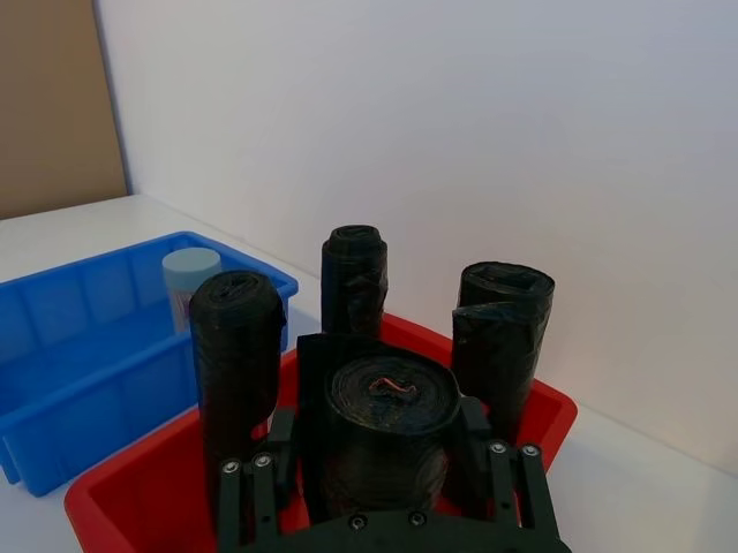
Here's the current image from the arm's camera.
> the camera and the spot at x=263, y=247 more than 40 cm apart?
Yes.
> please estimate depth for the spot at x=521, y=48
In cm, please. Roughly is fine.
Maybe 33 cm.
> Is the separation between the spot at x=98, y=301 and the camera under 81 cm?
Yes.
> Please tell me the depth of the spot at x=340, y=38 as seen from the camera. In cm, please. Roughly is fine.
Estimated at 43 cm.
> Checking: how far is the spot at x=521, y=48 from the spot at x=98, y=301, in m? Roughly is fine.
My estimate is 0.43 m.
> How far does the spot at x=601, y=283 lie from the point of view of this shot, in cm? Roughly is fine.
That's 35 cm.
